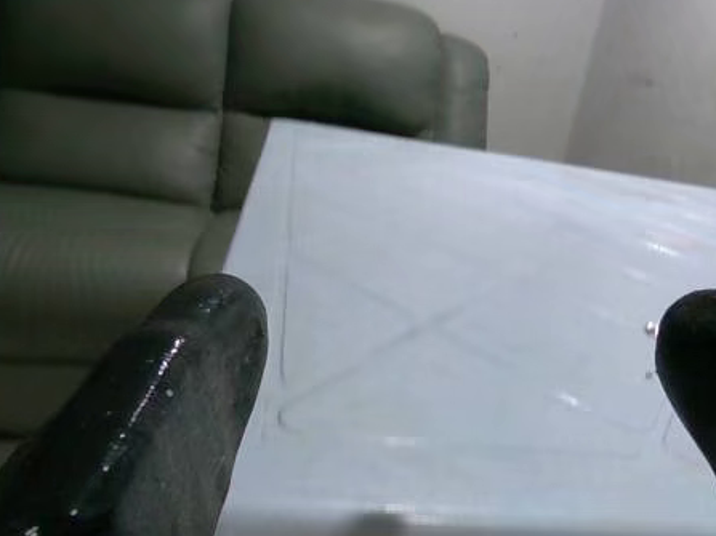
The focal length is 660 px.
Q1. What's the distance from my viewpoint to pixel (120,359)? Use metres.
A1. 0.075 metres

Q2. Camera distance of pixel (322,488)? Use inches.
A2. 7.8 inches

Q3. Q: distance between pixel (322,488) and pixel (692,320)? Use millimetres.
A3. 135 millimetres

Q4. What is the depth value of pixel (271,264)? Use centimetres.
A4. 37.7 centimetres

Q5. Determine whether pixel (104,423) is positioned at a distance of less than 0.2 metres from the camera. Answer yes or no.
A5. Yes

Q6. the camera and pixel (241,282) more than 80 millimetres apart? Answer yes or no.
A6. Yes

